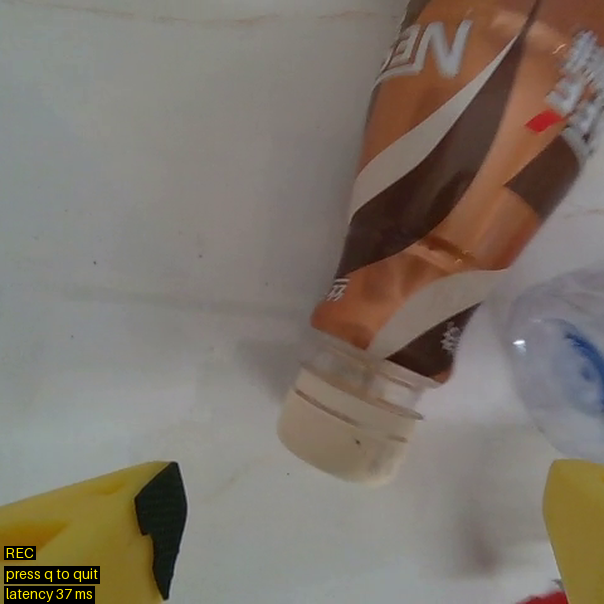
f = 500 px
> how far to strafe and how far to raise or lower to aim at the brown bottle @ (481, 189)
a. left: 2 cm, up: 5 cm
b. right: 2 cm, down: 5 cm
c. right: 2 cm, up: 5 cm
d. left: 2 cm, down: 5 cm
c
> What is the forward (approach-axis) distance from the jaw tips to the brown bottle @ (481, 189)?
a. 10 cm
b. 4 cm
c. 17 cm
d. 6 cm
b
